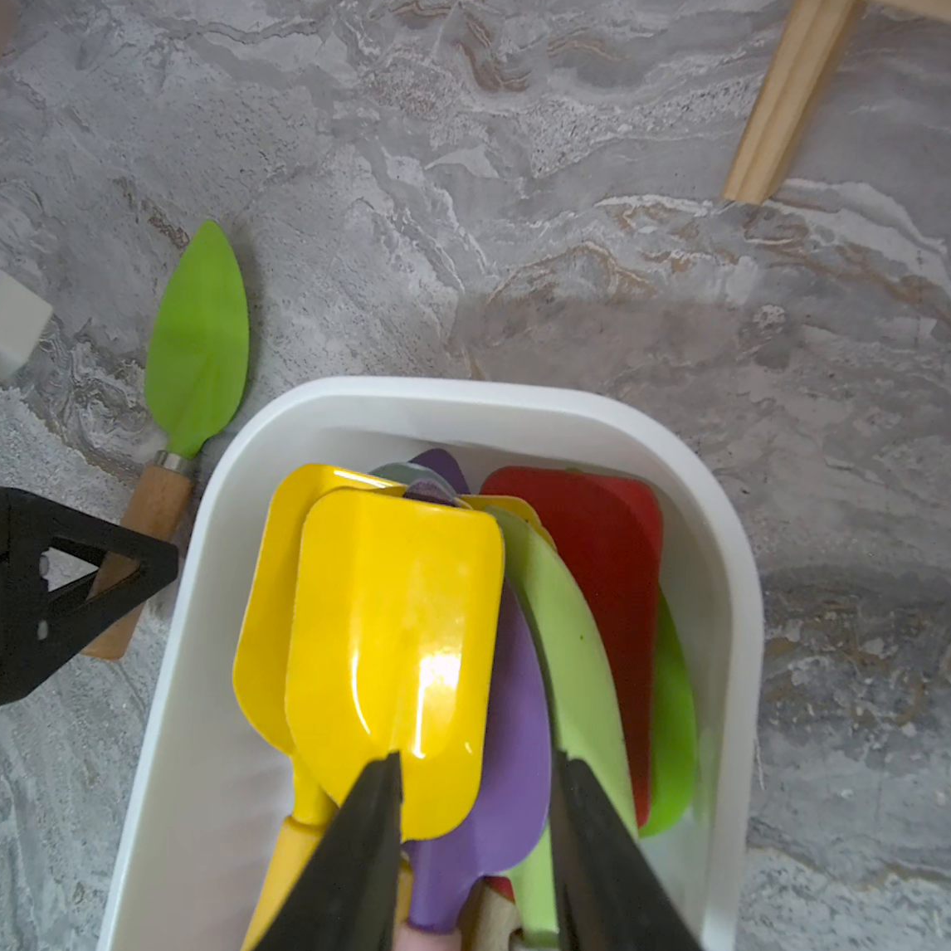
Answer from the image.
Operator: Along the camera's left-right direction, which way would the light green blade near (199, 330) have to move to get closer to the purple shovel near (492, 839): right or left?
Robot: right
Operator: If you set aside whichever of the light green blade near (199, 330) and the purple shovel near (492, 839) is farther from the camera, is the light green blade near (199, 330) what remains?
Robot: no
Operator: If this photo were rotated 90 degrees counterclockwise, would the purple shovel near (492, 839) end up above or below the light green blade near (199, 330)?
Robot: above
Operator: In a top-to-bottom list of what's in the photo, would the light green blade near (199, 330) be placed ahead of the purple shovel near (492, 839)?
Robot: yes
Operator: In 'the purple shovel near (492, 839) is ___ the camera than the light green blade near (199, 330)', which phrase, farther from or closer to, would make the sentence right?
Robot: closer to
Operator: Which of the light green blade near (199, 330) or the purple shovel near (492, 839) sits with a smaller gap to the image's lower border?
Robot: the purple shovel
